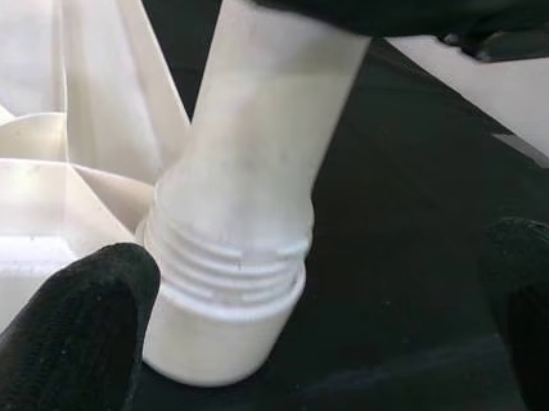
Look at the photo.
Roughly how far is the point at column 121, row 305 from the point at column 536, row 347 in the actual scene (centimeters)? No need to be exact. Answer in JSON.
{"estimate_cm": 6}

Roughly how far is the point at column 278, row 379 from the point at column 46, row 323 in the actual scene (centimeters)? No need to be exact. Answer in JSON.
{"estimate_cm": 15}

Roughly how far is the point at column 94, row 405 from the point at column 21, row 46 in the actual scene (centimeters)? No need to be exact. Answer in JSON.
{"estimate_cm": 29}

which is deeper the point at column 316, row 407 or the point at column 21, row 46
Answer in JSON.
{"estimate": "point at column 21, row 46"}

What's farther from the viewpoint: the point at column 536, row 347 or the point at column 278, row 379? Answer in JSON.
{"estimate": "point at column 278, row 379"}

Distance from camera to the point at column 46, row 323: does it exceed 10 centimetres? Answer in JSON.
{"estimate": false}

